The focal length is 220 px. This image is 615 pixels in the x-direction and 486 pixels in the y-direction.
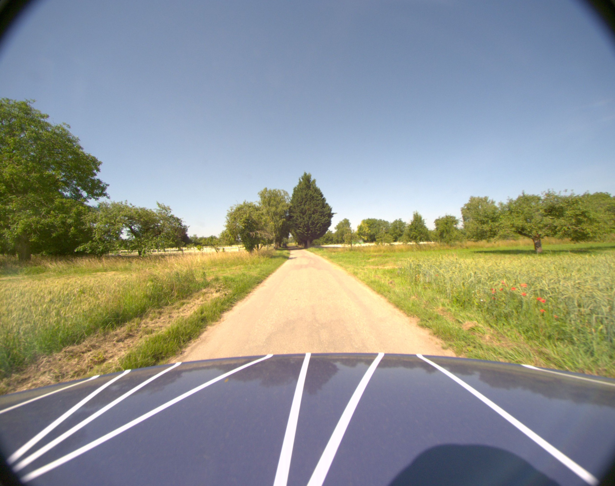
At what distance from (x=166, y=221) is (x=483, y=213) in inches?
1137

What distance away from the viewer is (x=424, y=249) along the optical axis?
29176 millimetres

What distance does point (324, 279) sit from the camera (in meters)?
9.41

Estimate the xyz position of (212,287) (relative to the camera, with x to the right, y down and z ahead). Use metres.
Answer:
(-3.32, 1.44, 7.44)

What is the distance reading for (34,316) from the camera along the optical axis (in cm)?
419

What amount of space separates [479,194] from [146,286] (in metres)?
87.5

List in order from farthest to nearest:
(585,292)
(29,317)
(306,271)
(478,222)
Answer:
(478,222)
(306,271)
(29,317)
(585,292)

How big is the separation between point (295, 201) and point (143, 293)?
45993mm

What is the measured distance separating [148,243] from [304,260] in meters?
13.4

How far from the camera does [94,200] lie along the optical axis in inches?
869

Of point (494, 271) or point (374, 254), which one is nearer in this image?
point (494, 271)

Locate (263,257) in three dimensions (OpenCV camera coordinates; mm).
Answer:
(-4463, 1197, 21361)

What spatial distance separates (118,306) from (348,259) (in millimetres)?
15089

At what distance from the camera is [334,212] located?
176 feet

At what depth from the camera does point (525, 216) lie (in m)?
16.5

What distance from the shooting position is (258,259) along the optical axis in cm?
1789

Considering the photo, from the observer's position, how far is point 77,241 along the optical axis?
23251 millimetres

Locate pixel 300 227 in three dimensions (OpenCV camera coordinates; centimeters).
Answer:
(-185, -429, 5141)

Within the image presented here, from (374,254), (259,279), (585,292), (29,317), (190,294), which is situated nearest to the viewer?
(585,292)

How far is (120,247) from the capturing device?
717 inches

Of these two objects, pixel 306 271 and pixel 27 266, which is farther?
pixel 27 266

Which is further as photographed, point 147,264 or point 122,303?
point 147,264

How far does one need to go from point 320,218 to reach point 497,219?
109 ft
